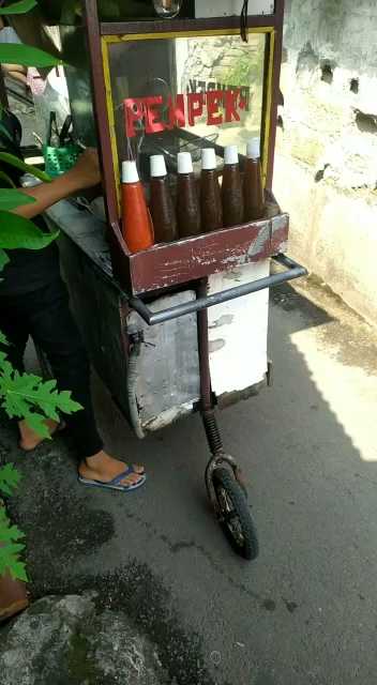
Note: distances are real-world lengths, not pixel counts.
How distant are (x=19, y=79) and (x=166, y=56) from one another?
1220 mm

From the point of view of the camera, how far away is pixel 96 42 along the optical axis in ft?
4.75

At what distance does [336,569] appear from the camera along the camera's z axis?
7.05 ft

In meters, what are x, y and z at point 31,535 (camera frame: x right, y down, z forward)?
(-0.74, 0.91, 2.36)

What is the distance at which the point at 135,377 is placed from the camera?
6.61 ft

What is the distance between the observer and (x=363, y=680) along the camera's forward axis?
1812 millimetres

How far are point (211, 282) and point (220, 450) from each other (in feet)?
2.42

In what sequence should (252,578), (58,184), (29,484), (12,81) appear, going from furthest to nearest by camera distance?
(12,81) → (29,484) → (252,578) → (58,184)

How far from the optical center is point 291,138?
3.93 metres

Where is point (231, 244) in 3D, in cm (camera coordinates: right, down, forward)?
(16, -36, 186)

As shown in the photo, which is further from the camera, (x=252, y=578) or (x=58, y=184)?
(x=252, y=578)

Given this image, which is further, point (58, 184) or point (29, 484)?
point (29, 484)

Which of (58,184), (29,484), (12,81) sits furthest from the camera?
(12,81)

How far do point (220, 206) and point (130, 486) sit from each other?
1458mm

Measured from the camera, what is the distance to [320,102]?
11.5ft

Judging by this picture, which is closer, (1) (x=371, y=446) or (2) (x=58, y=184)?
(2) (x=58, y=184)

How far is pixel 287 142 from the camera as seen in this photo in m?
4.00

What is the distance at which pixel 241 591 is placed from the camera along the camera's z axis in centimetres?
209

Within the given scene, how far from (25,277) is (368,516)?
6.17 ft

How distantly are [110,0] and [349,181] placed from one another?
87.4 inches

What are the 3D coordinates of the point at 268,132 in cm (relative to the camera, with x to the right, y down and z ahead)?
(31, -82, 194)

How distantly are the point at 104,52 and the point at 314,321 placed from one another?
103 inches

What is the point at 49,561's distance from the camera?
2240 millimetres
